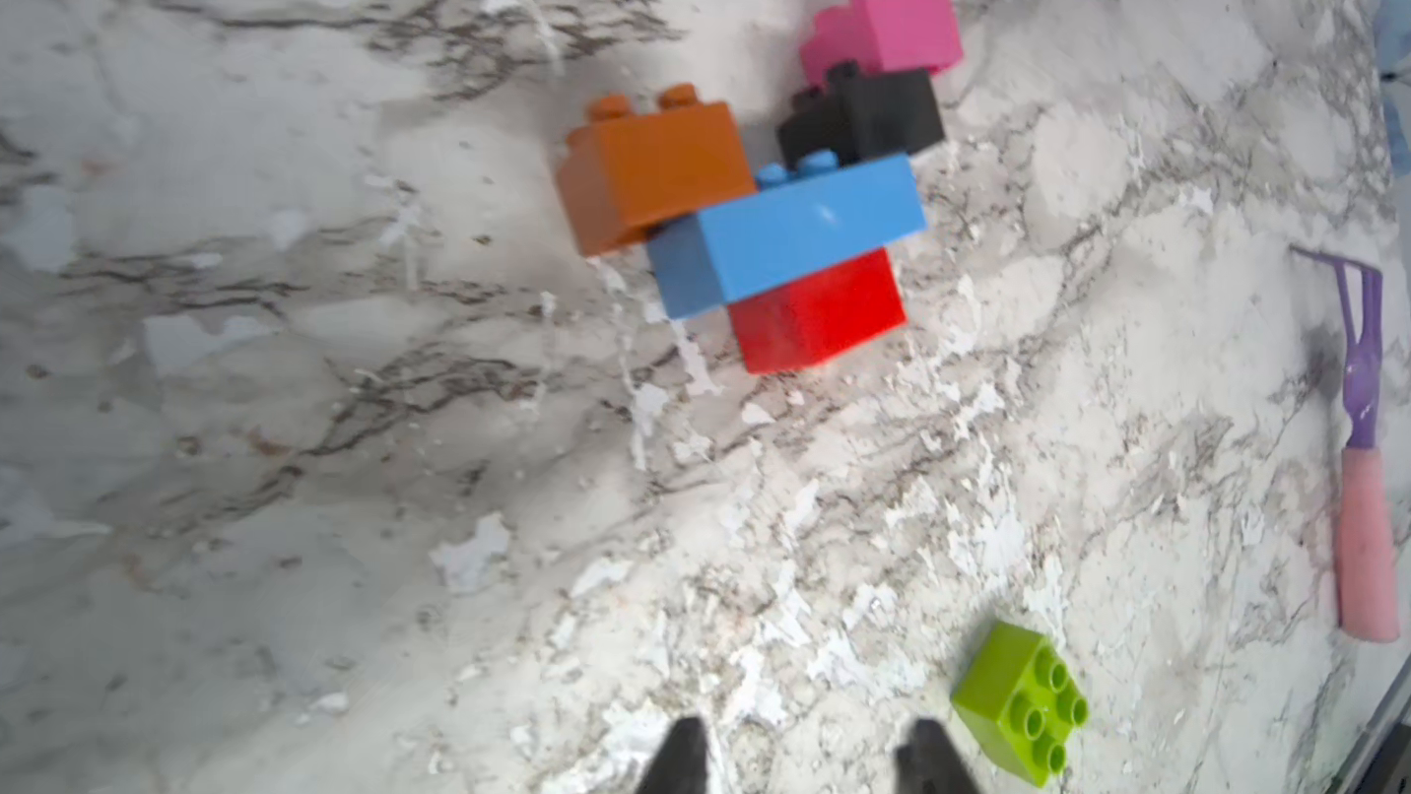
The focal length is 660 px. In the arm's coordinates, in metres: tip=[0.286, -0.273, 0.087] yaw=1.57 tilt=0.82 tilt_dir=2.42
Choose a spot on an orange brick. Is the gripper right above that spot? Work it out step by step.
Orange brick: pixel (648, 169)
Going straight down, the gripper lands at: (617, 629)
Offset right in the picture ≈ -0.008 m (as if seen from straight overhead; perspective puts the point's pixel right of the landing spot)
Offset up in the picture ≈ 0.092 m
Picture right, in the arm's axes = (cos(yaw), sin(yaw)) = (cos(1.57), sin(1.57)) = (0.001, 1.000)
Picture up, in the arm's axes = (-sin(yaw), cos(yaw)) = (-1.000, 0.001)
Move = offset right * picture right + offset up * picture up = -0.008 * (0.001, 1.000) + 0.092 * (-1.000, 0.001) = (-0.092, -0.008) m
New position = tip + move = (0.286, -0.273) + (-0.092, -0.008) = (0.194, -0.281) m
Length of the move = sqrt((-0.092)^2 + (-0.008)^2) = 0.092 m
Lined up (within 0.02 m)? 0.092 >= 0.02, so no
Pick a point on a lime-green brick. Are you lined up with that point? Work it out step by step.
Lime-green brick: pixel (1023, 707)
Going straight down, the gripper lands at: (617, 629)
Offset right in the picture ≈ 0.119 m
Offset up in the picture ≈ -0.034 m
Picture right, in the arm's axes = (cos(yaw), sin(yaw)) = (cos(1.57), sin(1.57)) = (0.001, 1.000)
Picture up, in the arm's axes = (-sin(yaw), cos(yaw)) = (-1.000, 0.001)
Move = offset right * picture right + offset up * picture up = 0.119 * (0.001, 1.000) + (-0.034) * (-1.000, 0.001) = (0.034, 0.119) m
New position = tip + move = (0.286, -0.273) + (0.034, 0.119) = (0.320, -0.154) m
Length of the move = sqrt(0.034^2 + 0.119^2) = 0.124 m
Lined up (within 0.02 m)? 0.124 >= 0.02, so no
